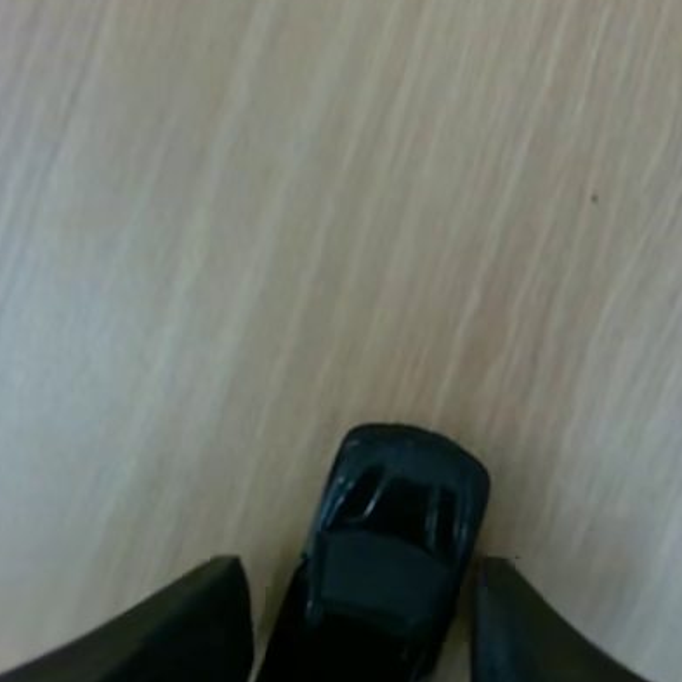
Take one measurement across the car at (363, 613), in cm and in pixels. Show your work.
Real size: about 2.8 cm
Endpoints: (288, 587), (444, 641)
Size in the image = sqrt((444 - 288)^2 + (641 - 587)^2) = 165 px
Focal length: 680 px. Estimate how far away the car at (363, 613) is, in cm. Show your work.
Depth = focal length * real size / size in the image = 680 * 2.8 / 165 = 11.5 cm
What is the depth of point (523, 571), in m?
0.127
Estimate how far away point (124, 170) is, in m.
0.124
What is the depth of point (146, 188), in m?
0.125
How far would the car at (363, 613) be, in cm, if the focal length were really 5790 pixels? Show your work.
Depth = focal length * real size / size in the image = 5790 * 2.8 / 165 = 98.3 cm
